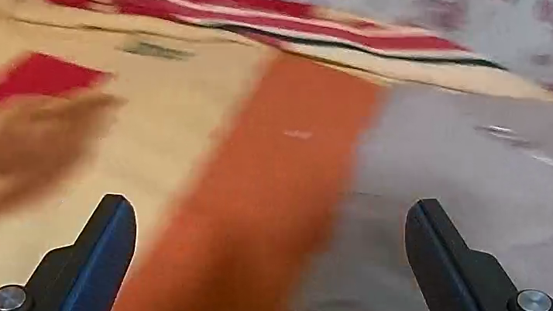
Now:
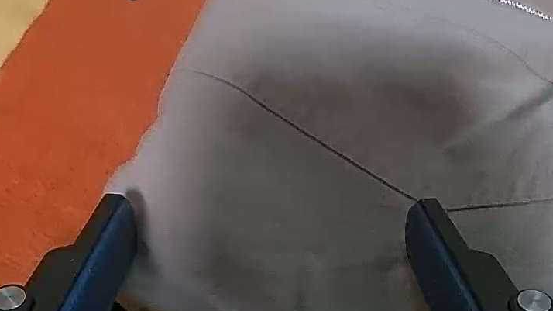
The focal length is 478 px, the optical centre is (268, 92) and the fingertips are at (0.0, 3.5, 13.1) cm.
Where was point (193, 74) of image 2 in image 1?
[345, 202]
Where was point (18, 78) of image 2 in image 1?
[210, 187]
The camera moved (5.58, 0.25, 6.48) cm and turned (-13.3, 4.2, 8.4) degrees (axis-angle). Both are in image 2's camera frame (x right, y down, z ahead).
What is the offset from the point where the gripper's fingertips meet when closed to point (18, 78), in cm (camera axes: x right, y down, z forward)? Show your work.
Same point in image 1: (210, 187)
Lens distortion: too large to triangulate
Depth by eye ≈ 17.3 cm
Right of the camera ≈ -10.0 cm
Down from the camera ≈ -0.6 cm
Offset = (right, down, depth) - fingertips = (-10.0, -0.6, 17.3) - (0.0, 3.5, 13.1) = (-10.0, -4.1, 4.2) cm
Is that point where the fingertips would close? no
